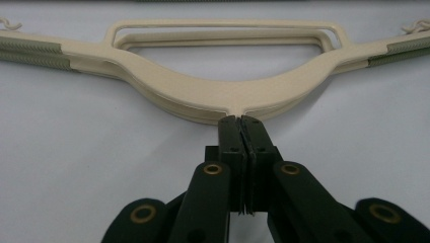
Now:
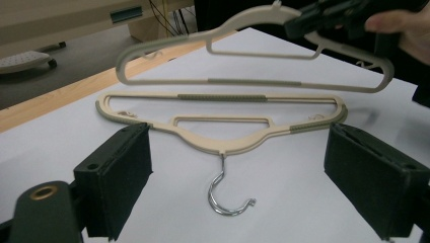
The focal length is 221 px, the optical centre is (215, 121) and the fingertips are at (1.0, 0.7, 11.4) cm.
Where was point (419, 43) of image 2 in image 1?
out of view
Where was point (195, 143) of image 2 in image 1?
[167, 93]
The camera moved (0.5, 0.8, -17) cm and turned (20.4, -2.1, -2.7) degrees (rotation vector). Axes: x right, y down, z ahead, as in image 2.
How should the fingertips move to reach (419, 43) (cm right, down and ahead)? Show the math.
Match in image 1: out of view, so can't triangulate
Depth ≈ 24.0 cm
Right of the camera ≈ 22.4 cm
Down from the camera ≈ -8.6 cm
Offset = (right, down, depth) − fingertips = (22.4, -8.6, 24.0) − (1.0, 0.7, 11.4) = (21.4, -9.3, 12.6) cm
Between the fingers? no
